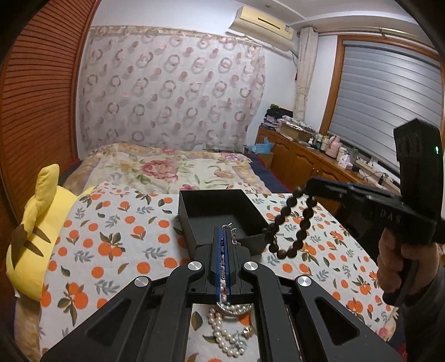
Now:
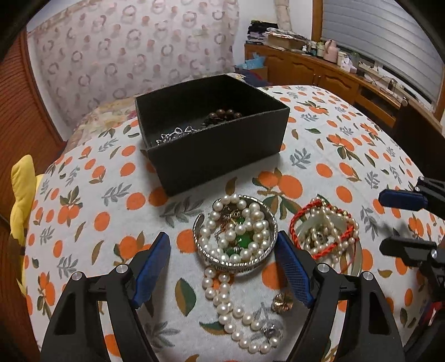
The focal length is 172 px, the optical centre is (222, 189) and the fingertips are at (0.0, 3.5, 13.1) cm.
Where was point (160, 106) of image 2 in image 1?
[195, 200]
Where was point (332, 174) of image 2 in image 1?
[292, 271]
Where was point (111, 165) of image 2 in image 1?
[150, 230]
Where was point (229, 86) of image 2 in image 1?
[240, 200]
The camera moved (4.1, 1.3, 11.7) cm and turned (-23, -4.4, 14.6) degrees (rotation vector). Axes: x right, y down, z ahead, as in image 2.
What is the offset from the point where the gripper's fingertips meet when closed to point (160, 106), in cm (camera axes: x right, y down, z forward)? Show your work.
Match in image 1: (195, 200)
Lens distortion: too large to triangulate
Depth ~ 19.1 cm
Right of the camera ~ -8.0 cm
Down from the camera ~ -10.7 cm
From the fingertips = (right, down, depth) - fingertips = (-8.0, -10.7, 19.1) - (0.0, 3.5, 13.1) = (-8.0, -14.2, 6.0) cm
Between the fingers? no
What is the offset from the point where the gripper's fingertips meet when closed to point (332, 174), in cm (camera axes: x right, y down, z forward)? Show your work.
Match in image 1: (292, 271)
Lens distortion: large, but it has little effect on this depth
With the camera's turn undone = (292, 271) rotated by (23, 4.4, -14.6) degrees = (311, 178)
Disparity in x = 311 - 332 = -21 px
Pixels from centre = 311 - 222 = 89 px
Depth = (focal length * move right - pixels from centre * move ahead) / disparity = (172 * 4.1 - 89 * 11.7) / (-21) = (705.2 - 1041.3) / (-21) = -336.1 / (-21) = 16.0 cm
Right of the camera ~ 12.2 cm
Down from the camera ~ -1.6 cm
From the fingertips = (right, down, depth) - fingertips = (12.2, -1.6, 16.0) - (0.0, 3.5, 13.1) = (12.2, -5.1, 2.9) cm
Between the fingers? no
